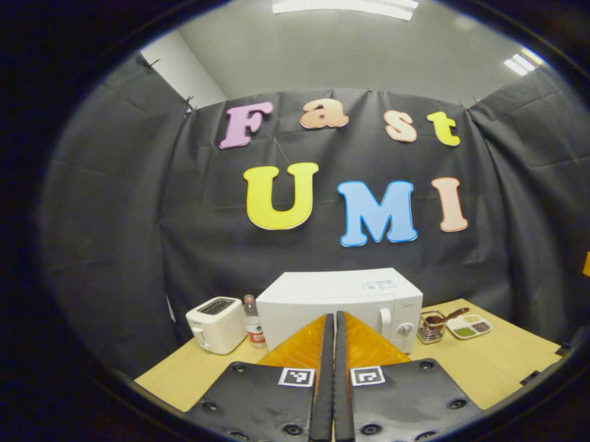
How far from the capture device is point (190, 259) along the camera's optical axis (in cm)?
87.7

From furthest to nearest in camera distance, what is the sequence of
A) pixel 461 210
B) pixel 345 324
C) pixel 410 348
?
pixel 461 210 → pixel 410 348 → pixel 345 324

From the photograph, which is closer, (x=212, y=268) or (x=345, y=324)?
(x=345, y=324)

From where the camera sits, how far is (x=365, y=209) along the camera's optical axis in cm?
82.3

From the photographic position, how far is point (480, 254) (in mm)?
673

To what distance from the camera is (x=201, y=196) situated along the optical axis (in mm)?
919

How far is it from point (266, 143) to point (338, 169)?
0.411 meters

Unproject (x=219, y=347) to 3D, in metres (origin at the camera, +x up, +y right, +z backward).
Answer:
(-0.461, -0.276, -0.486)

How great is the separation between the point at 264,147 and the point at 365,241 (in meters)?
0.725

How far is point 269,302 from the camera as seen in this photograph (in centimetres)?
45.8

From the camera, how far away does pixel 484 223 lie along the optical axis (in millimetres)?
697

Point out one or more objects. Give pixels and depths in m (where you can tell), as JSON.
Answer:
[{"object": "small bottle", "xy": [253, 322], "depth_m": 0.567}, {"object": "white microwave", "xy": [338, 298], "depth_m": 0.437}, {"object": "white toaster", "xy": [217, 323], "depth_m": 0.515}, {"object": "wooden table", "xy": [492, 368]}, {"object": "utensil", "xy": [431, 326], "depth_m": 0.417}]

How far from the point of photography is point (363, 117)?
908mm

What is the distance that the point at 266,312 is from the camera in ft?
1.512

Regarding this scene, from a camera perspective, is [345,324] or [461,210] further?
[461,210]

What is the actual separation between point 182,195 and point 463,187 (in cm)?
151.2

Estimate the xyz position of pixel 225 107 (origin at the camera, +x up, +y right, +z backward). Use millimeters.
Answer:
(853, -514, -1057)

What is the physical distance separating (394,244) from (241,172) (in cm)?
82.2
